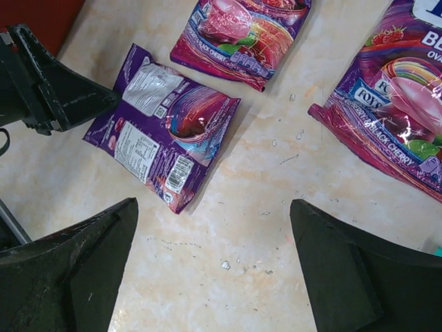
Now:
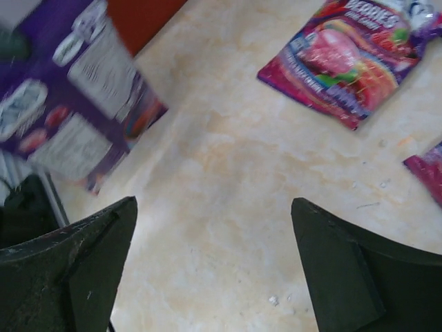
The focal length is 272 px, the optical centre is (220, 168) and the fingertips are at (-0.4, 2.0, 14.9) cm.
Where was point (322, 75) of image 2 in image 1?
[223, 44]
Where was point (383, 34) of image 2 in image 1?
out of view
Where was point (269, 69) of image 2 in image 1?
[178, 49]
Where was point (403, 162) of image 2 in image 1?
[309, 113]
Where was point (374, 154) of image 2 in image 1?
[287, 110]
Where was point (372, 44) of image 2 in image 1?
[260, 3]
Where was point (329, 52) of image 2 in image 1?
[225, 19]
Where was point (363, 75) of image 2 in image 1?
[261, 35]
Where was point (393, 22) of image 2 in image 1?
out of view
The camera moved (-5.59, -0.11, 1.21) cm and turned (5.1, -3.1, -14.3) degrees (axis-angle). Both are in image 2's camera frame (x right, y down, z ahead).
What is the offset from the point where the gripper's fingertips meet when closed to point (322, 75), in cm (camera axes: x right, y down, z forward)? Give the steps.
In image 1: (223, 44)
Lens distortion: small
Without the rotation = (223, 44) rotated by (-5.1, 3.1, 14.3) degrees = (264, 78)
Parallax in x = 264 − 322 = -58 px
Pixels from centre = 264 − 220 = 44 px
Depth = (focal length × move right − pixels from centre × move ahead) ÷ parallax = (272 × (-5.59) − 44 × 1.21) ÷ (-58) = (-1520.48 − 53.24) ÷ (-58) = -1573.72 ÷ (-58) = 27.1 cm
Right of the camera = (x − centre x) × depth ÷ focal length = (322 − 220) × 27.1 ÷ 272 = 10.2 cm
Down from the camera = (y − centre y) × depth ÷ focal length = (75 − 168) × 27.1 ÷ 272 = -9.3 cm
Offset = (right, down, depth) − fingertips = (10.2, -9.3, 27.1) − (-0.4, 2.0, 14.9) = (10.6, -11.3, 12.2) cm
Between the fingers? no
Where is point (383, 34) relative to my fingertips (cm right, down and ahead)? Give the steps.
In image 1: out of view, so can't triangulate
Estimated depth ≈ 25.1 cm
Right of the camera ≈ 15.3 cm
Down from the camera ≈ -12.5 cm
Offset = (right, down, depth) − fingertips = (15.3, -12.5, 25.1) − (-0.4, 2.0, 14.9) = (15.7, -14.5, 10.2) cm
Between the fingers? no
